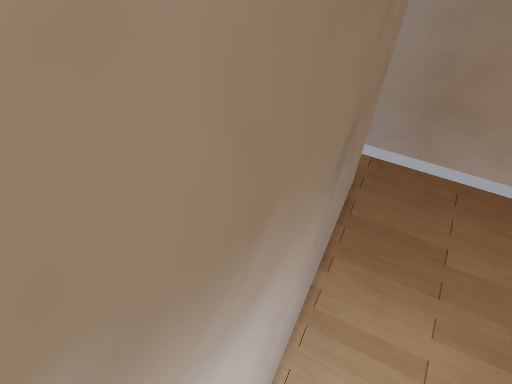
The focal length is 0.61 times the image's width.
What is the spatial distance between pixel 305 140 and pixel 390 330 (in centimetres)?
202.6

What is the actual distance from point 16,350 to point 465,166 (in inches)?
128.53

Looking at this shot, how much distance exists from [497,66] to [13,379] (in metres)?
2.73

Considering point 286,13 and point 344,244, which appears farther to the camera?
point 344,244

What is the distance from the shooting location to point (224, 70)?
0.23m

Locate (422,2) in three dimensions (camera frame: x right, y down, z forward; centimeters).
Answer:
(104.8, -119.3, 201.4)

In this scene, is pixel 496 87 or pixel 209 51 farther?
pixel 496 87

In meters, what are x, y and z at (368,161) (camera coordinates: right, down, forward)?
(1.042, -0.283, 2.963)

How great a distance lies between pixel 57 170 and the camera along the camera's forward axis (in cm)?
13.4

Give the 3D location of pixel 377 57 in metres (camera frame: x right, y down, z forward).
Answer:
(0.439, -0.486, 1.156)

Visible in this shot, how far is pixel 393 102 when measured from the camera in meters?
2.62

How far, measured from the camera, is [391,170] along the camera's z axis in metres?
2.89

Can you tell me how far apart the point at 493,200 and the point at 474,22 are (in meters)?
1.44

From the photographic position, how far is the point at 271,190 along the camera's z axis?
1.489ft

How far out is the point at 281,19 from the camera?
28.8 centimetres

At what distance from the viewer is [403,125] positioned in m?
2.74

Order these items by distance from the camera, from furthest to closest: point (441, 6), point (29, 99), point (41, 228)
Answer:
point (441, 6), point (41, 228), point (29, 99)

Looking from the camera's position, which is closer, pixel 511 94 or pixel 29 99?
pixel 29 99

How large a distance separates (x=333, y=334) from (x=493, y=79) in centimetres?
202.3

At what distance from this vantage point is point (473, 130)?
249.2cm

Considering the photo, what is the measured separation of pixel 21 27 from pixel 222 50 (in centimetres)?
13.2

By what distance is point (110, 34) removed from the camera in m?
0.14

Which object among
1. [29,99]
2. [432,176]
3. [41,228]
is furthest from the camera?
[432,176]
